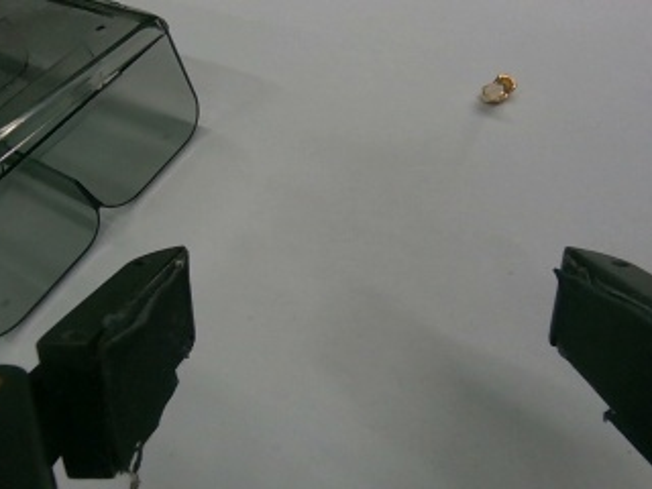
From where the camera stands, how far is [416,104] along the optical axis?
18.6cm

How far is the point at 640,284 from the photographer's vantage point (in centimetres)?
7.4

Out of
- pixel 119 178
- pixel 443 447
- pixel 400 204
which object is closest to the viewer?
pixel 443 447

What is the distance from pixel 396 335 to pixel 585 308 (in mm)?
63

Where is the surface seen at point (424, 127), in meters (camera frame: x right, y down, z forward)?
(0.040, -0.048, 0.179)

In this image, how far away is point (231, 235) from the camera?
163 mm

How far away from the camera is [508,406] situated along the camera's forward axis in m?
0.122

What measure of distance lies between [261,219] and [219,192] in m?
0.023

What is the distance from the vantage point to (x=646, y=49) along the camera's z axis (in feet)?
0.613

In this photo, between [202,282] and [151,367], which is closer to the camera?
[151,367]

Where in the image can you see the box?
[15, 153]

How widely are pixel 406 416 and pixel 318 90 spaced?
0.141 meters

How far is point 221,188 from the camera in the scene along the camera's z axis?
0.175 metres

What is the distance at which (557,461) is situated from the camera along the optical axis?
4.45 inches

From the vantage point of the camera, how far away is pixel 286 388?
132mm

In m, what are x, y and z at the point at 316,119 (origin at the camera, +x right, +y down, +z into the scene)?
(-0.004, -0.054, 0.189)

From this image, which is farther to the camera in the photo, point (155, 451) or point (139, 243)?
point (139, 243)

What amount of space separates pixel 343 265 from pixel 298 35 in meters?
0.135
